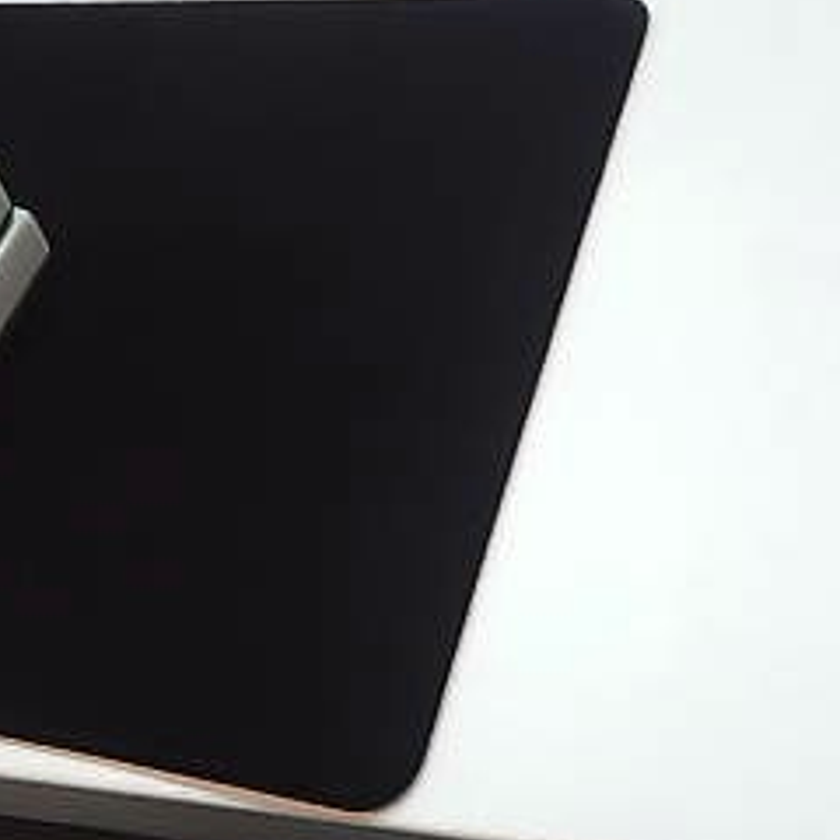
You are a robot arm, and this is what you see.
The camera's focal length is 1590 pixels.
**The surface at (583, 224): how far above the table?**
0.0 cm

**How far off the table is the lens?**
32.2 cm

